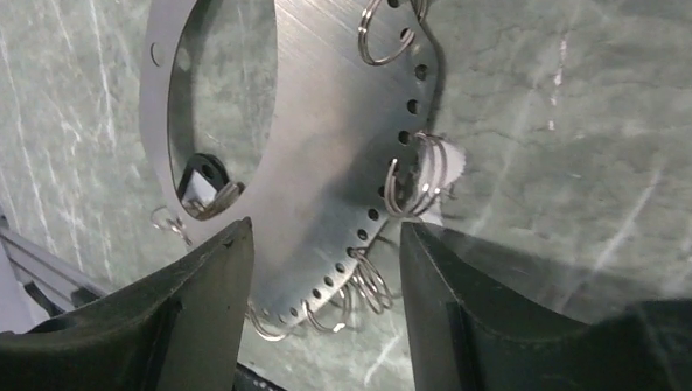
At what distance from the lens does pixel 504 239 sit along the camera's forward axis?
134 millimetres

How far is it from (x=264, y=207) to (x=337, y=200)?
0.132ft

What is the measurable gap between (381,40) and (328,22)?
19 millimetres

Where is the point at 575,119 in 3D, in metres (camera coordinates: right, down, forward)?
(0.050, -0.017, 0.109)

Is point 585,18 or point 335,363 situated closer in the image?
point 585,18

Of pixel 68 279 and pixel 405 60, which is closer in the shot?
pixel 405 60

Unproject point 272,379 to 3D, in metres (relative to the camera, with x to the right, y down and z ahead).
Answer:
(-0.036, 0.090, 0.254)

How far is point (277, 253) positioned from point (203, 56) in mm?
81

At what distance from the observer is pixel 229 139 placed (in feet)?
0.65

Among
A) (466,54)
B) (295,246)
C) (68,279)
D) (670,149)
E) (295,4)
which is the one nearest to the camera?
(670,149)

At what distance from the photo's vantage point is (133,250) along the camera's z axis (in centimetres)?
31.1

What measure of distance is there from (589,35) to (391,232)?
8.2 centimetres

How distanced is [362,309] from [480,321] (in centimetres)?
11.8

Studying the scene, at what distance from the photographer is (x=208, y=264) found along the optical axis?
0.344 ft

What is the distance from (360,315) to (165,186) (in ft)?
0.38

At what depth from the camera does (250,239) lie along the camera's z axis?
14.8 centimetres

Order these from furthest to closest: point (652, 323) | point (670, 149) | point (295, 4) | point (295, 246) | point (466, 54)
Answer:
point (295, 246) > point (295, 4) > point (466, 54) > point (670, 149) > point (652, 323)

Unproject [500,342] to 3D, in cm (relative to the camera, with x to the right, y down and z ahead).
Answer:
(1.6, 1.5, 5.3)

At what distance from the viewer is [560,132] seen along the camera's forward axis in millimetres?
113

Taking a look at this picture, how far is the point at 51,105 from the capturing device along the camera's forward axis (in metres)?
0.31

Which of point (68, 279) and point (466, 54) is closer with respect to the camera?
point (466, 54)

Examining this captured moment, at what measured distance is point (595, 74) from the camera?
0.10m

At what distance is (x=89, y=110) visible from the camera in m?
0.27
